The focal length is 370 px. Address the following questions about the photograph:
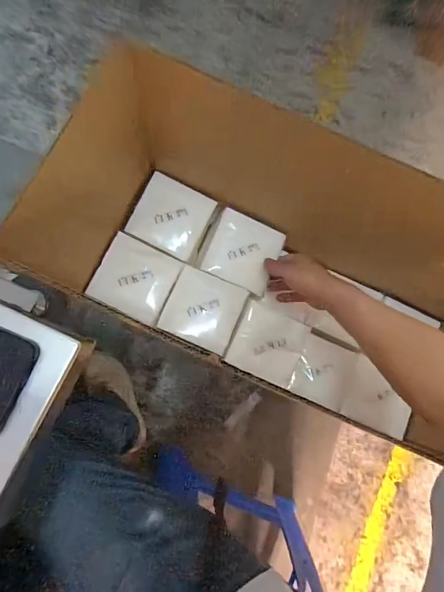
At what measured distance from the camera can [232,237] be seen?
62.6 cm

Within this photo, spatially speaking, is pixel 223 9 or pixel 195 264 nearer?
pixel 195 264

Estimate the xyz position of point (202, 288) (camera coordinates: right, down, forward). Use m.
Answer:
(-0.032, -0.013, 0.616)

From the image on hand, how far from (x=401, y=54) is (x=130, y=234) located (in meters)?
1.15

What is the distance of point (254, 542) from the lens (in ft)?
3.07

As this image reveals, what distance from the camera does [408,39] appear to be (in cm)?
116.2

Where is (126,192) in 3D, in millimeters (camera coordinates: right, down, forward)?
(-156, -168, 605)

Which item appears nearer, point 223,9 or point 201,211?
point 201,211

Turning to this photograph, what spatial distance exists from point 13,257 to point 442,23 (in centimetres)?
135.8

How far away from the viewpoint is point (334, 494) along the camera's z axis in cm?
101.0

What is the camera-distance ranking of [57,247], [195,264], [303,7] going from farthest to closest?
[303,7]
[195,264]
[57,247]

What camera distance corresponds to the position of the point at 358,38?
43.06 inches

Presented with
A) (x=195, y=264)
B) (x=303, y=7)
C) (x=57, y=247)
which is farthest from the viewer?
(x=303, y=7)

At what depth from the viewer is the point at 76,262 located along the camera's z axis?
57.0 cm

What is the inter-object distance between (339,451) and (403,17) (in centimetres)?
130.2

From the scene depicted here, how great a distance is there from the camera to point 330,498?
3.307 feet

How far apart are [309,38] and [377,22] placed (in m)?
0.20

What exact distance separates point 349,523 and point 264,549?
0.789ft

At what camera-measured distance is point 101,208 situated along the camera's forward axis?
1.934 ft

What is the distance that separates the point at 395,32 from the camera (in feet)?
3.76

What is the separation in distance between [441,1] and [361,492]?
141.3 cm

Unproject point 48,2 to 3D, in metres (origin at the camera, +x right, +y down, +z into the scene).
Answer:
(-0.459, -0.777, 0.982)

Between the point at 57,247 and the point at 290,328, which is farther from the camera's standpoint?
the point at 290,328
